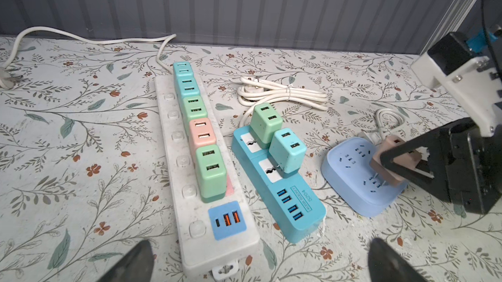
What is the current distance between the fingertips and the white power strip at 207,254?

157mm

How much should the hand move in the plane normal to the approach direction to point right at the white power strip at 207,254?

left by 49mm, then down by 122mm

